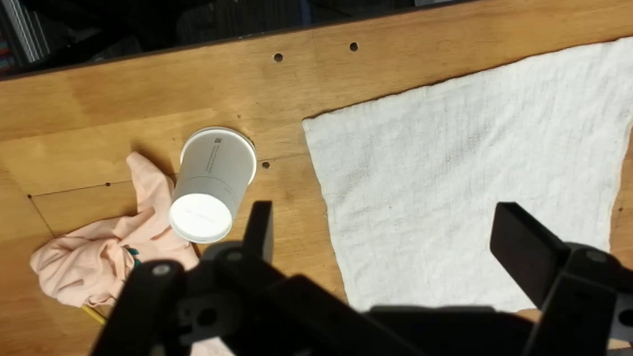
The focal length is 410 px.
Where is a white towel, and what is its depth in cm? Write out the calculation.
Pixel: (508, 133)
Edge pixels: (330, 232), (622, 159)
Apparent span = sqrt((622 - 330)^2 + (232 - 159)^2) = 301 px
Real span ≈ 36.8 cm
Depth = focal length * real span / apparent span = 410 * 36.8 / 301 = 50.1 cm
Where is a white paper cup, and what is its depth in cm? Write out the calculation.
Pixel: (217, 174)
Edge pixels: (177, 178), (244, 191)
Apparent span = sqrt((244 - 177)^2 + (191 - 178)^2) = 68 px
Real span ≈ 6.9 cm
Depth = focal length * real span / apparent span = 410 * 6.9 / 68 = 41.6 cm
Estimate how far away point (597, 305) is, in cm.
8.9
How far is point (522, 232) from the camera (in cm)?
14.0
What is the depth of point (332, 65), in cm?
44.2
